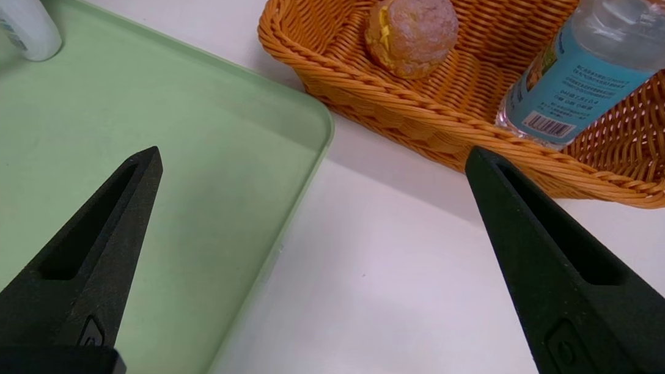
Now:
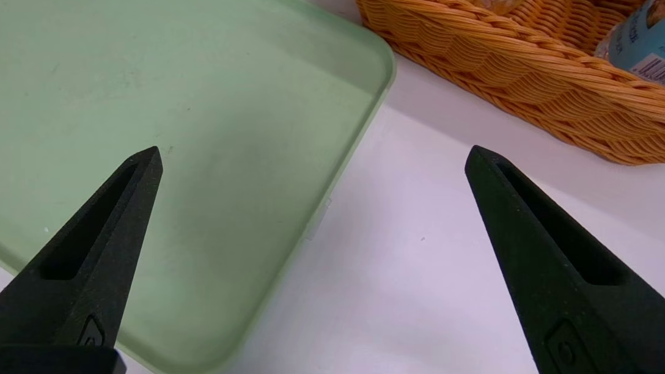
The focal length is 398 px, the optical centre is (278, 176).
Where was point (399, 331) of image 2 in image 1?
[346, 360]
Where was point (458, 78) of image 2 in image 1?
[388, 133]
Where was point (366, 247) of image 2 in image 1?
[314, 287]
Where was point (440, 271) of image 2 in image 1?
[380, 303]
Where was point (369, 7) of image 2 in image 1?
[306, 79]
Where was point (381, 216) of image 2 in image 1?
[326, 257]
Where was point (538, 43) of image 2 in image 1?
[436, 110]
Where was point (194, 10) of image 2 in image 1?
[158, 83]
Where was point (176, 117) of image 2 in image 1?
hidden
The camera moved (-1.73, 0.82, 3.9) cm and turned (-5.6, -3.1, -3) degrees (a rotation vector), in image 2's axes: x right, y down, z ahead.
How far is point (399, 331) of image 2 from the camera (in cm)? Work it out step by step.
In image 1: (346, 360)
Lens distortion: small
With the camera's turn undone = (346, 360) rotated by (5.6, 3.1, 3) degrees = (357, 320)
Parallax in x = 357 - 399 = -42 px
Pixels from centre = 357 - 278 = 79 px
Depth = (focal length · move right - pixels from centre · move ahead) / parallax = (398 · (-1.73) - 79 · 3.9) / (-42) = (-688.54 - 308.1) / (-42) = -996.64 / (-42) = 23.7 cm
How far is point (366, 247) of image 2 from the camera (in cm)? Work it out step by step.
In image 1: (314, 287)
Lens distortion: small
With the camera's turn undone = (314, 287) rotated by (5.6, 3.1, 3) degrees = (330, 249)
Parallax in x = 330 - 366 = -36 px
Pixels from centre = 330 - 278 = 52 px
Depth = (focal length · move right - pixels from centre · move ahead) / parallax = (398 · (-1.73) - 52 · 3.9) / (-36) = (-688.54 - 202.8) / (-36) = -891.34 / (-36) = 24.8 cm
